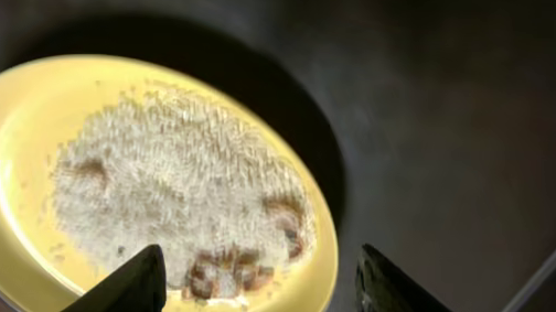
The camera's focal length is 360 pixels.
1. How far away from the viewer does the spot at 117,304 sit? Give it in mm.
Its depth is about 64 millimeters.
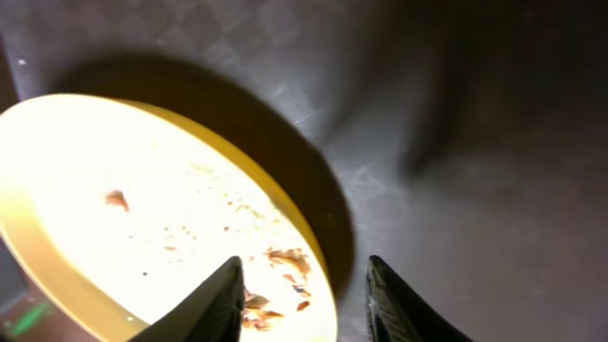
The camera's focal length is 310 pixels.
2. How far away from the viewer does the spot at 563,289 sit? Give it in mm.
Its depth is about 111 millimeters.
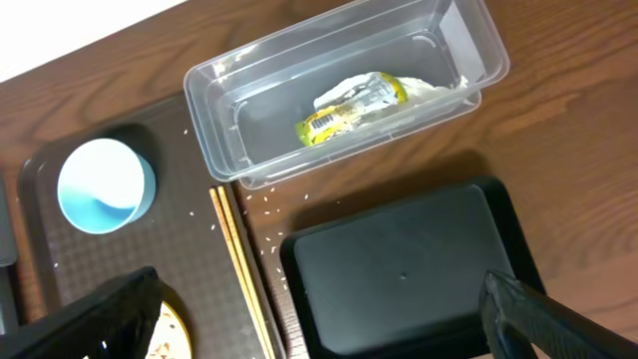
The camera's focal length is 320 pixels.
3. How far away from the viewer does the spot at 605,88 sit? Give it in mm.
Its depth is about 393 millimeters.
